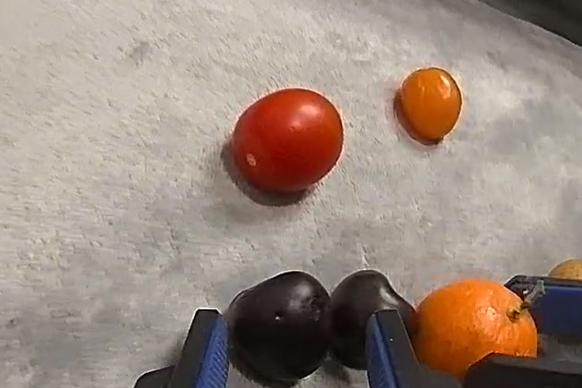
Prompt: Would the horizontal pixel coordinate of the centre be smaller than that of the large orange at 469,322?
Response: yes

Prompt: Would a robot that believes the large orange at 469,322 is further left than the tomato at 286,144 in this view be mistaken?
Response: yes

